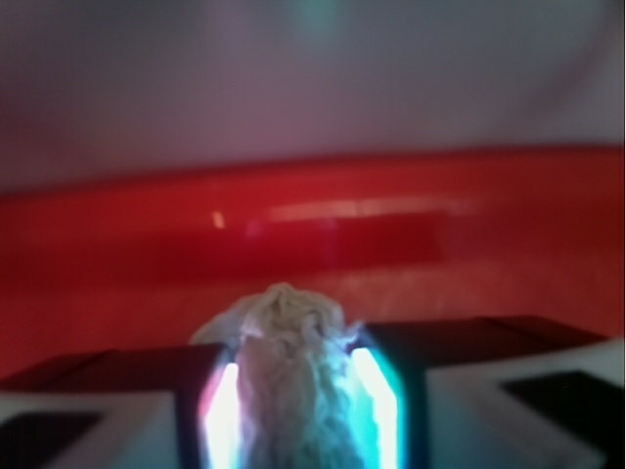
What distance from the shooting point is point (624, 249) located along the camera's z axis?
0.07 meters

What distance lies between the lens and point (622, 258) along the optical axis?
7.0 centimetres

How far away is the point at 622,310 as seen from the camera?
0.225ft
